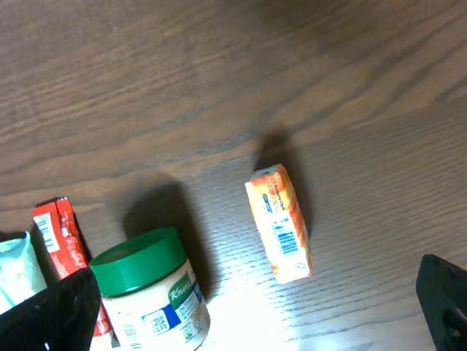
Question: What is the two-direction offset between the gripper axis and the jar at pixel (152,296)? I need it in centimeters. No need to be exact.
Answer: The in-plane displacement from the gripper axis to the jar at pixel (152,296) amounts to 7 centimeters to the left and 9 centimeters down.

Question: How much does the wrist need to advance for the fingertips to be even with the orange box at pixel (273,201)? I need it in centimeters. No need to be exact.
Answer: 11 centimeters or so.

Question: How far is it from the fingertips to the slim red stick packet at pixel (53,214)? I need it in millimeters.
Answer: Looks like 242 millimeters.

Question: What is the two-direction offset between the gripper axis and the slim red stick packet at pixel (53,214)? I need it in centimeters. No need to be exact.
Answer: You'd move 17 centimeters to the left and 7 centimeters down.

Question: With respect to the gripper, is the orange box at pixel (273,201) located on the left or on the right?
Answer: Right, I think.

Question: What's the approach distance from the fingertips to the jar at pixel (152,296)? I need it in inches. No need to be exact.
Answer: 3 inches or so.

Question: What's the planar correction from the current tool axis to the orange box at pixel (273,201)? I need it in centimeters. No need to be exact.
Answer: The alignment correction needed for the orange box at pixel (273,201) in the gripper's frame is 1 centimeter to the right and 3 centimeters down.

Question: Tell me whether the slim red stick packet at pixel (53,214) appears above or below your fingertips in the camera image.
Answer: In the camera image, the slim red stick packet at pixel (53,214) is above the fingertips.

